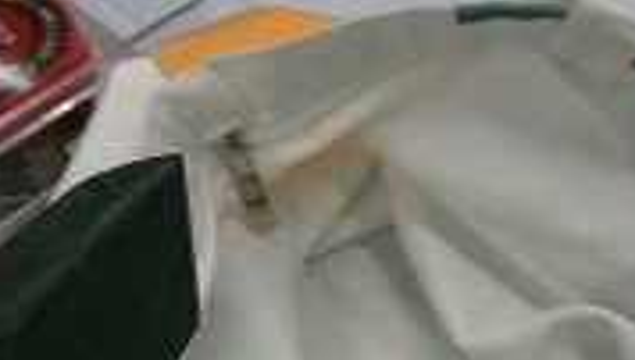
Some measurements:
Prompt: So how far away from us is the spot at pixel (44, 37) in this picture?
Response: The spot at pixel (44, 37) sits about 28.2cm away.

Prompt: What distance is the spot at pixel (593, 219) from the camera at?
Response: It's roughly 23.6cm from the lens.

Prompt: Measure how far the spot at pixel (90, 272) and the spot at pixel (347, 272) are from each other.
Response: I get 22.5cm.

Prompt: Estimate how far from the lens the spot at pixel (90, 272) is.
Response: 7.7cm.

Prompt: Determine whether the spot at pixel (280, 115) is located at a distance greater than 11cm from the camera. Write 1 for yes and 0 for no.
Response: 1

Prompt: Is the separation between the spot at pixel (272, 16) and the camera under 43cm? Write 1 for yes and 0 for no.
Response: 1

